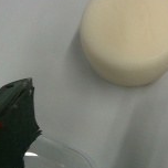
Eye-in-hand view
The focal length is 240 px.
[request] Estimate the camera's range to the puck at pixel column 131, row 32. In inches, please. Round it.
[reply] 6 in
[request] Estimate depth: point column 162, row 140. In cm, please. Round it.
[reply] 16 cm
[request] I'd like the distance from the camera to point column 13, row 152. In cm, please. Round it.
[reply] 8 cm
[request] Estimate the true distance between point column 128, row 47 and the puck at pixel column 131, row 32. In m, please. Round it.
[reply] 0.01 m
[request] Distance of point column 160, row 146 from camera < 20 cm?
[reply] yes
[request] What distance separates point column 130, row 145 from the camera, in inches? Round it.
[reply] 6 in
